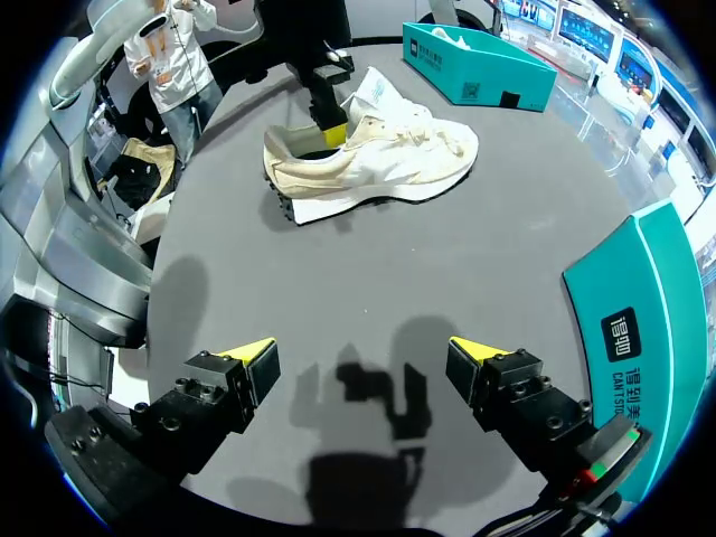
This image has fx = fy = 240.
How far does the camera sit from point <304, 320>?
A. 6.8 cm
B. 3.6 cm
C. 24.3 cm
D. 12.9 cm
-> C.
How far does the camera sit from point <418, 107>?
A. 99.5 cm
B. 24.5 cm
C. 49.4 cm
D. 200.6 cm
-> B.
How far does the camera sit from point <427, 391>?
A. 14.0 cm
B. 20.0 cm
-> B.
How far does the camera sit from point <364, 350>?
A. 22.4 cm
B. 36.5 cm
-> A.
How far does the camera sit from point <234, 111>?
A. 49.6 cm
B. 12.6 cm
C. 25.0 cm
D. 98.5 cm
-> A.
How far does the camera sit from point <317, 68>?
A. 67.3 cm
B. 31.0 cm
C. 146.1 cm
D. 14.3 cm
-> D.
